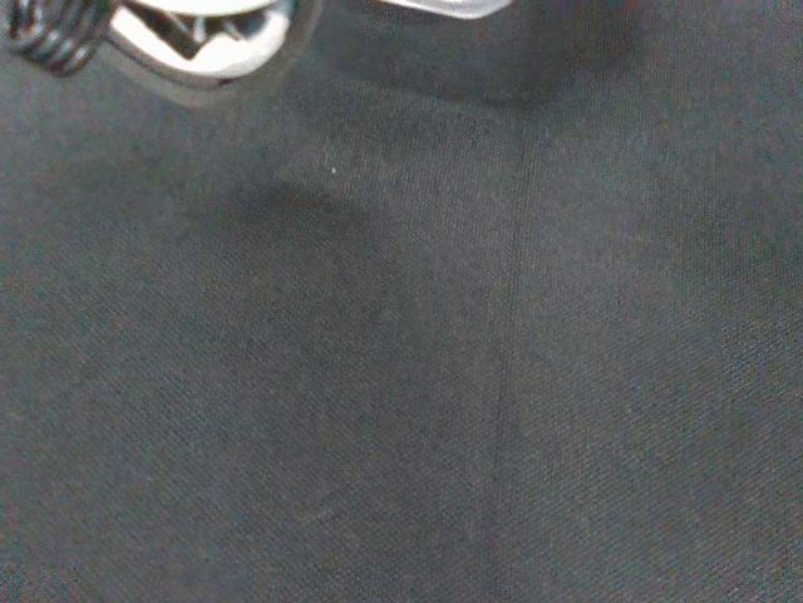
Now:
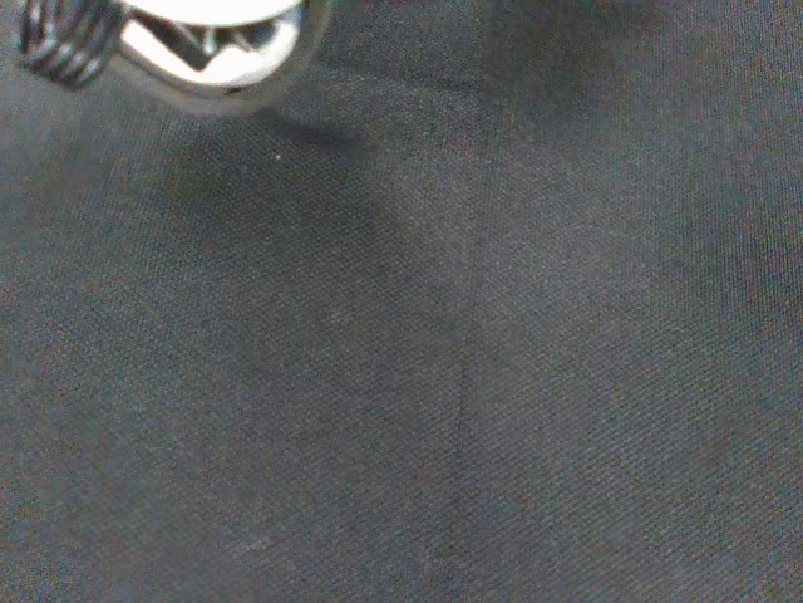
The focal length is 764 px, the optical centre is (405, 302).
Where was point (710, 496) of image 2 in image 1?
[727, 479]
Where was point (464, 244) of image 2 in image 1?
[503, 249]
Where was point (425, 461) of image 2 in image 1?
[469, 444]
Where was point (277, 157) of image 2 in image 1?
[333, 171]
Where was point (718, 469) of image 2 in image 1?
[734, 454]
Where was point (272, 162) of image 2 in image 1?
[329, 175]
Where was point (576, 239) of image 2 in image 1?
[605, 244]
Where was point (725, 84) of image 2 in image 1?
[746, 99]
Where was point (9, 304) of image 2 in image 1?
[102, 303]
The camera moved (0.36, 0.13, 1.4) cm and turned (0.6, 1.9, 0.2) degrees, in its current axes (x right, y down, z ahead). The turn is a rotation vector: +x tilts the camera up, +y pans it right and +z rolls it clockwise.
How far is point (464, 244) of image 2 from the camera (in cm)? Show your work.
Same point in image 1: (503, 249)
Lens distortion: small
Corrected for the turn = (503, 249) rotated by (-0.6, -1.9, -0.2) degrees = (477, 257)
Shift in x = 477 − 464 = 13 px
Pixels from centre = 477 − 405 = 72 px
Depth = (focal length × move right − pixels from centre × move ahead) ÷ shift = (764 × 0.36 − 72 × 1.4) ÷ 13 = (275.04 − 100.8) ÷ 13 = 174.24 ÷ 13 = 13.4 cm
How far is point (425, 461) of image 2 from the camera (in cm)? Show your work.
Same point in image 1: (469, 444)
Lens distortion: small
Corrected for the turn = (469, 444) rotated by (-0.6, -1.9, -0.2) degrees = (444, 452)
Shift in x = 444 − 425 = 19 px
Pixels from centre = 444 − 405 = 39 px
Depth = (focal length × move right − pixels from centre × move ahead) ÷ shift = (764 × 0.36 − 39 × 1.4) ÷ 19 = (275.04 − 54.6) ÷ 19 = 220.44 ÷ 19 = 11.6 cm
